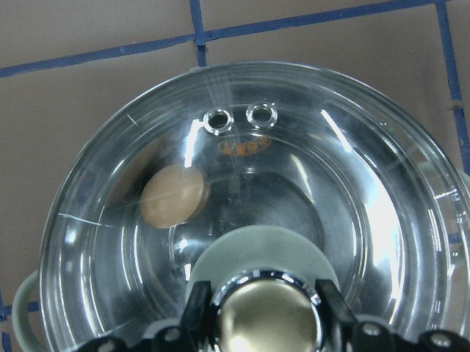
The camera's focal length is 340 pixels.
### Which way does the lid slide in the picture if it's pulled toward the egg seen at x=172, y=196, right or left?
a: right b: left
b

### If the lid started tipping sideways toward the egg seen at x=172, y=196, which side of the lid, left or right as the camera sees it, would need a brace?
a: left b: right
a

